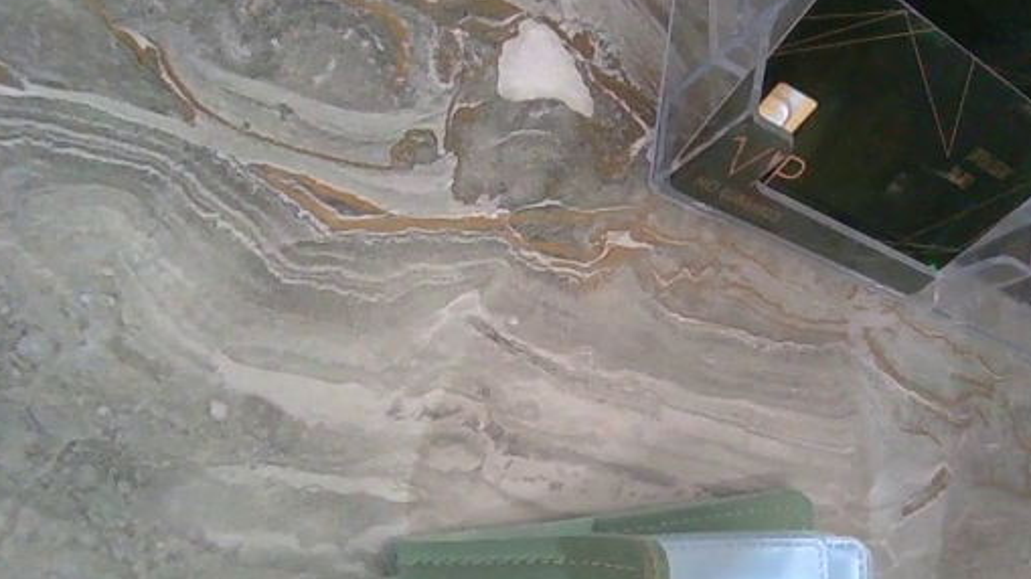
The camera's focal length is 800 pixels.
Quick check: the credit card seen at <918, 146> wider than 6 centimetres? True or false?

false

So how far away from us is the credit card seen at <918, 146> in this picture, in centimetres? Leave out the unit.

17.4

